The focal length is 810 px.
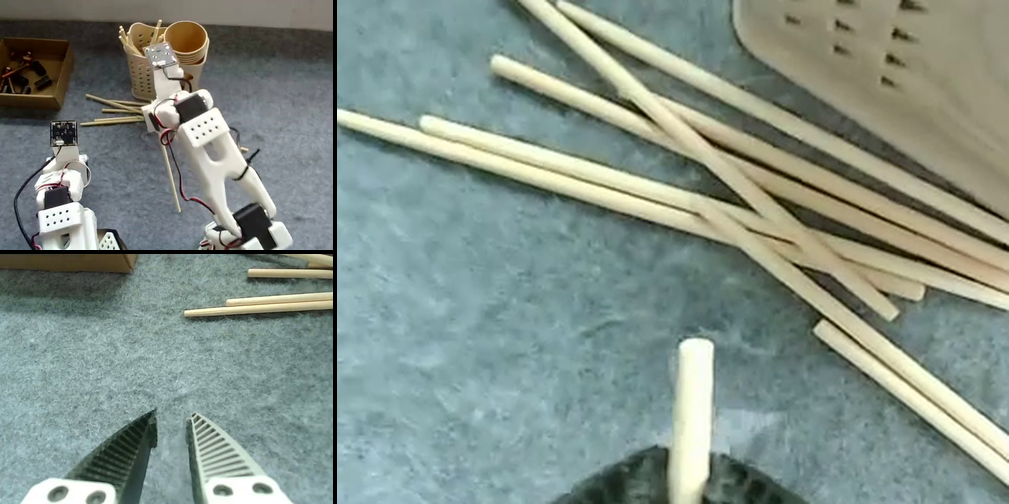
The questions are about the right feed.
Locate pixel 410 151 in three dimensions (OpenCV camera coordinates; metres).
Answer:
(-0.083, -0.031, 0.271)

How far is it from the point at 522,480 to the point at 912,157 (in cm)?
15.5

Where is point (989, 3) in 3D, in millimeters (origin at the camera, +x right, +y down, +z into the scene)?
(57, -45, 147)

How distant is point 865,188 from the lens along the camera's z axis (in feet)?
0.797

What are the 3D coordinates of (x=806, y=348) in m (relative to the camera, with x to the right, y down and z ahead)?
(0.040, 0.029, 0.242)

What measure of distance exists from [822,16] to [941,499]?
14.0cm

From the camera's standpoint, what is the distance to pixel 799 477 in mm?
237

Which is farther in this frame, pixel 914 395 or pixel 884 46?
pixel 914 395

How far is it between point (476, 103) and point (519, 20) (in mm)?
30

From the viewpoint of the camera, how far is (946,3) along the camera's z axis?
15.8cm

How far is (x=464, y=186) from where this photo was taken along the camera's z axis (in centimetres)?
26.7

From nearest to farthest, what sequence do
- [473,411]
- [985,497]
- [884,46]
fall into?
[884,46] → [985,497] → [473,411]

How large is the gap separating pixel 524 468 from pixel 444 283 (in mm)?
64

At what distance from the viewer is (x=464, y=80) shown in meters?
0.271

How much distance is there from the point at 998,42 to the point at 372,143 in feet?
0.645

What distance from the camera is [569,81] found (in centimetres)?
26.5

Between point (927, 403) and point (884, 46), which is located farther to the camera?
point (927, 403)

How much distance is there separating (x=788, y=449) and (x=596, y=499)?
0.135 metres

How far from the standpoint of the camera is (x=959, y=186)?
23.9 centimetres

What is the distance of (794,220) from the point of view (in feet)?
0.789

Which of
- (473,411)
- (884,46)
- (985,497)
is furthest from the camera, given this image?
(473,411)

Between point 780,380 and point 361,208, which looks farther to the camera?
point 361,208

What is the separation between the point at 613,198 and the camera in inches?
9.97
